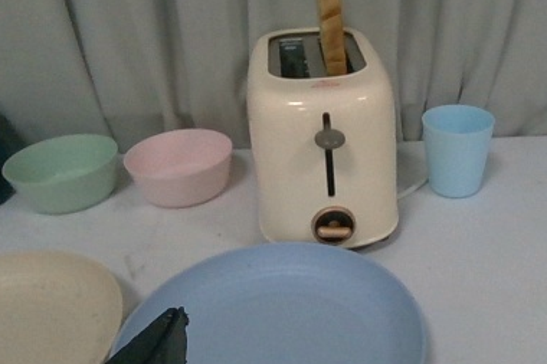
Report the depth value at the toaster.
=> approx. 18.7 in
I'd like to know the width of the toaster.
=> approx. 5.0 in
